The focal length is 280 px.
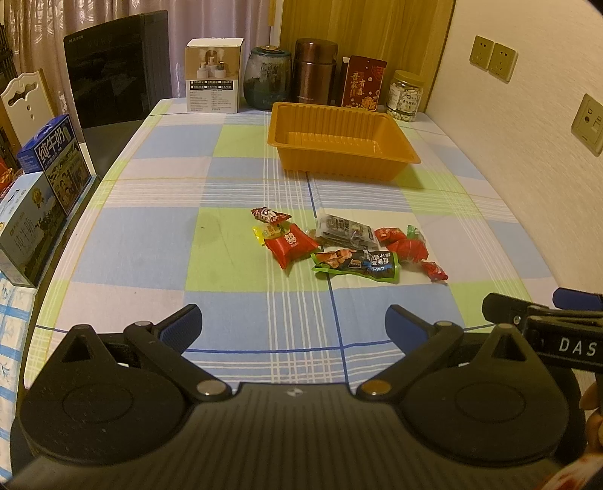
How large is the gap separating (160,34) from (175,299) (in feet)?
3.104

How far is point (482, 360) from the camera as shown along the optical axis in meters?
0.061

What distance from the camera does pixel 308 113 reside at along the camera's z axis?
57.6cm

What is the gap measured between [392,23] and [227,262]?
0.774 m

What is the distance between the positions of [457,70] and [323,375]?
847mm

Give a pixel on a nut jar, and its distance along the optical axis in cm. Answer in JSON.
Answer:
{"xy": [405, 96], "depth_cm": 67.8}

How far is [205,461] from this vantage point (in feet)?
0.121

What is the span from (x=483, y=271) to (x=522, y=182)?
281 mm

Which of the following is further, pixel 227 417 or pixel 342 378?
pixel 342 378

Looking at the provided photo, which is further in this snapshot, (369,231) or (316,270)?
(369,231)

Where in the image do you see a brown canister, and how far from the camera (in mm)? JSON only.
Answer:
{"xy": [315, 74], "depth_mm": 623}

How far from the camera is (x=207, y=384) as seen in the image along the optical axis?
2.38 inches

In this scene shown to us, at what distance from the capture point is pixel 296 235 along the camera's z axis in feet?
1.187

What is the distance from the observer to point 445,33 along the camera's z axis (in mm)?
599

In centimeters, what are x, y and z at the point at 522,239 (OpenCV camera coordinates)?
(46.5, 0.3, 43.7)

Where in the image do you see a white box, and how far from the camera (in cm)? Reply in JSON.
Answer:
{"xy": [213, 81], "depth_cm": 58.0}

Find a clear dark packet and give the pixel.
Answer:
[345,231]

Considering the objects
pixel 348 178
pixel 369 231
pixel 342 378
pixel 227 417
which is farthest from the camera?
pixel 348 178

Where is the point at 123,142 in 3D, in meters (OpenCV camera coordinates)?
(-0.619, -0.346, 0.842)

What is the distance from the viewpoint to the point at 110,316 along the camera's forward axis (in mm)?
271

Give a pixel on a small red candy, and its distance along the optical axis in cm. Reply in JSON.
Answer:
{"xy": [435, 270], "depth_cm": 34.3}

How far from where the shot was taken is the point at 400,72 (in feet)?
2.199

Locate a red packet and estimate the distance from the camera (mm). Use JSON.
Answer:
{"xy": [291, 244], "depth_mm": 346}
